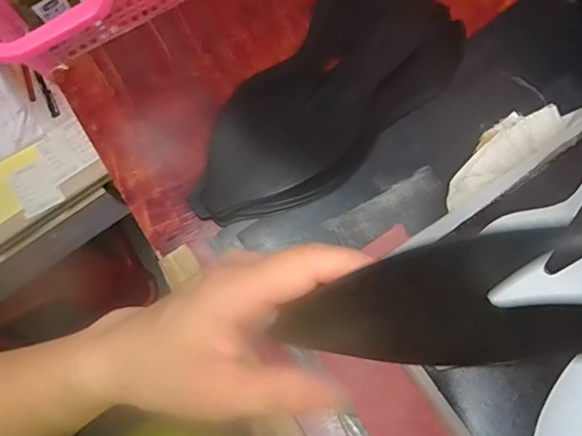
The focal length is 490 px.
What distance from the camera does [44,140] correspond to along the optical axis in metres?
0.694

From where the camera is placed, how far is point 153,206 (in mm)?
465

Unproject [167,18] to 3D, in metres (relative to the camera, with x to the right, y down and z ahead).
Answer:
(-0.125, -0.201, 0.512)

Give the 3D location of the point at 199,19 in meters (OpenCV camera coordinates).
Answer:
(-0.091, -0.200, 0.510)

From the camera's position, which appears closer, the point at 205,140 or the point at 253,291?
the point at 253,291

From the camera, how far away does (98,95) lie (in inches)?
19.39

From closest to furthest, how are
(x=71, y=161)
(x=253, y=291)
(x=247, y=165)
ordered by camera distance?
(x=253, y=291) → (x=247, y=165) → (x=71, y=161)

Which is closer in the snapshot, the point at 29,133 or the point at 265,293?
the point at 265,293

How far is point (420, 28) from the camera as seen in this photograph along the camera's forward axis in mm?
503

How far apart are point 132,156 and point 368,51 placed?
0.252m

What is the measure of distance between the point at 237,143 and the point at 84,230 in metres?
0.411

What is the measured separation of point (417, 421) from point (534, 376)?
103 millimetres

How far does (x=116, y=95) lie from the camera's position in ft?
1.623

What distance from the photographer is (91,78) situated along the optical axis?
495 mm

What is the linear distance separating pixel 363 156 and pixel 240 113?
12.5 cm

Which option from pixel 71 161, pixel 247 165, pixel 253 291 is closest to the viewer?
pixel 253 291

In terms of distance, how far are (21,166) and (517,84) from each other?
0.625m

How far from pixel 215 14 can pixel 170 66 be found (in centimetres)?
7.1

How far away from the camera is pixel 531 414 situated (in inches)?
14.44

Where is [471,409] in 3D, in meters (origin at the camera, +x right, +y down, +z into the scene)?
(0.140, 0.149, 0.370)

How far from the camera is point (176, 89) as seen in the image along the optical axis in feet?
1.626

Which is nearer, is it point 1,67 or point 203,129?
point 203,129

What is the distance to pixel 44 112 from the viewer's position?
0.700 meters
